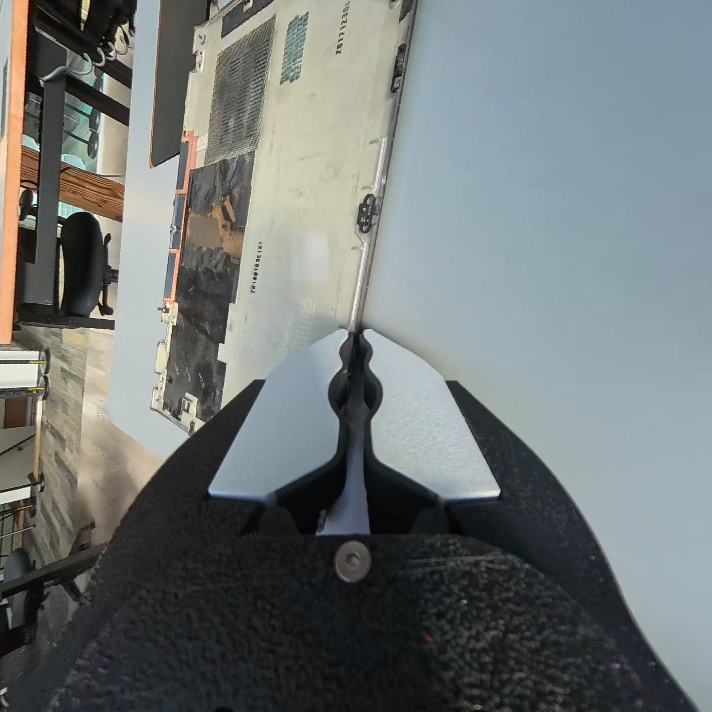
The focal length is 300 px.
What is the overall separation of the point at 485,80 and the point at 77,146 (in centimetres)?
449.0

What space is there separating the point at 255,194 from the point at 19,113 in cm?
146.3

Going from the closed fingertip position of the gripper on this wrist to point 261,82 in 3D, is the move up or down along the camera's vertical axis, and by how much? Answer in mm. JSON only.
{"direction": "up", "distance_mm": 168}

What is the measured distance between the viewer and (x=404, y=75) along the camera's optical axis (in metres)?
0.14

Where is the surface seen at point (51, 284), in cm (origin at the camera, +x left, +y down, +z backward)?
(112.6, -26.5, -110.5)

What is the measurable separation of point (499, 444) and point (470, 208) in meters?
0.09

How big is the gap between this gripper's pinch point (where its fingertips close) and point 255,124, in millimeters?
166

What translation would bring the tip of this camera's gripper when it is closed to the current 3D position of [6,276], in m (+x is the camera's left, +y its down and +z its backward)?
(1.153, -0.253, -0.844)

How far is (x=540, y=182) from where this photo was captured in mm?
105

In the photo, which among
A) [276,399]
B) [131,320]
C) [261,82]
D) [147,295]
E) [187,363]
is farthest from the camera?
[131,320]

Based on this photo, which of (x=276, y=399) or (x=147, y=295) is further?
(x=147, y=295)

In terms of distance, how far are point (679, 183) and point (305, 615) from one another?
5.44 inches

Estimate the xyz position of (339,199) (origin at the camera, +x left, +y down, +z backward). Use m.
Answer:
(0.009, -0.081, -0.155)

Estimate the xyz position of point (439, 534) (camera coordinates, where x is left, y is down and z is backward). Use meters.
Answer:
(-0.015, 0.033, -0.055)

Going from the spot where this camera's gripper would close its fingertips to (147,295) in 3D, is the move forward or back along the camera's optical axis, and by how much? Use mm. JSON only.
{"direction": "forward", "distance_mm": 149}

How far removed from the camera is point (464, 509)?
0.198 ft

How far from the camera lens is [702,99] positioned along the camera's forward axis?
0.08m

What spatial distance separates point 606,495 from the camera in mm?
93

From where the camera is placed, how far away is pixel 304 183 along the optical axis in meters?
0.17

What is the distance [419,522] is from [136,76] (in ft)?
1.61

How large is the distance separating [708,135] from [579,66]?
4.5 cm

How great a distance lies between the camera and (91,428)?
2.78m

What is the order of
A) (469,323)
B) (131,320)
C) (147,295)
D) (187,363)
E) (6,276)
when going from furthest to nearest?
(6,276), (131,320), (147,295), (187,363), (469,323)

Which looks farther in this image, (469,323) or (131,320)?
(131,320)

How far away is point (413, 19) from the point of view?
0.436 feet

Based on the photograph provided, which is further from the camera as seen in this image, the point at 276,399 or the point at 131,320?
the point at 131,320

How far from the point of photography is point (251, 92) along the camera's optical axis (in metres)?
0.20
